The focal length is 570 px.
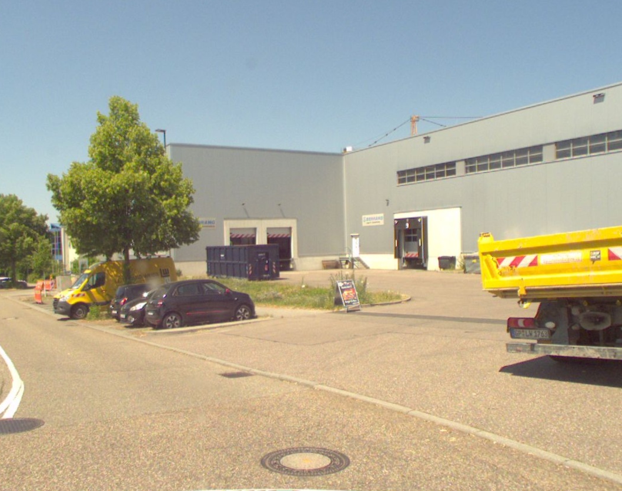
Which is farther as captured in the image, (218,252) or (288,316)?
(218,252)

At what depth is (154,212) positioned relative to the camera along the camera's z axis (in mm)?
23044

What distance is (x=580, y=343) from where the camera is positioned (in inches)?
319

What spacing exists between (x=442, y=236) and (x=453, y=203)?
2.78 metres

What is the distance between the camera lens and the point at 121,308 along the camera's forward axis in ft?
64.9

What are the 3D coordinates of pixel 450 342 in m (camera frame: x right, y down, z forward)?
(2.63, 1.87, 11.34)

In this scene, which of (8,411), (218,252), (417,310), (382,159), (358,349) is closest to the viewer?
(8,411)

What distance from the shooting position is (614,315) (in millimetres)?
7146

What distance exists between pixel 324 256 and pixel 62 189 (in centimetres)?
3606

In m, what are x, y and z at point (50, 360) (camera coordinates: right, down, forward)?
(-5.59, 2.42, 11.51)

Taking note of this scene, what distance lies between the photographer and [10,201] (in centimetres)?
6622

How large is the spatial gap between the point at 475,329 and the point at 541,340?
4694 millimetres

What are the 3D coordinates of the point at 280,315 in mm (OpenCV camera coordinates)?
(-1134, 2344, 19308)

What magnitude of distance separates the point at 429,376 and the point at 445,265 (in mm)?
38973

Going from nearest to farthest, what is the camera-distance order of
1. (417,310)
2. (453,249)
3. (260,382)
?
(260,382)
(417,310)
(453,249)

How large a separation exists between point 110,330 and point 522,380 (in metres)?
14.8

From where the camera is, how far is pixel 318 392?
25.4 feet

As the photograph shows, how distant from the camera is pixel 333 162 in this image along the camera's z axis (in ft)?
187

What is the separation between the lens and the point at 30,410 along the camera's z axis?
6.71m

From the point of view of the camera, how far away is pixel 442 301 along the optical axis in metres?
22.2

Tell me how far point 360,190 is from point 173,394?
49155mm

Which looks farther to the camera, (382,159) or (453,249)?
(382,159)

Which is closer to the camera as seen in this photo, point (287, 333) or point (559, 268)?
point (559, 268)
